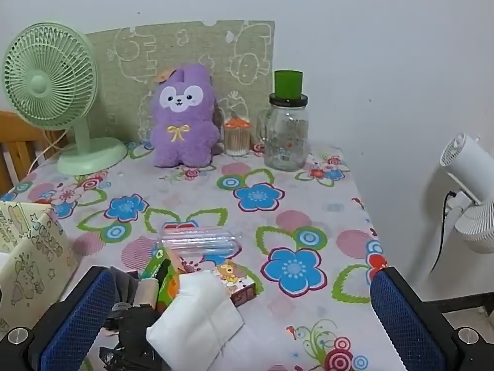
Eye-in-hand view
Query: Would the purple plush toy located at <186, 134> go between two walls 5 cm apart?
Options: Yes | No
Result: No
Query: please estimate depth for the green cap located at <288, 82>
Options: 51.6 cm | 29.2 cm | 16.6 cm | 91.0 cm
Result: 51.6 cm
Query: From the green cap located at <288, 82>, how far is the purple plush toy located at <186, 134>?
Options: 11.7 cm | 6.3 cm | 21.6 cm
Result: 21.6 cm
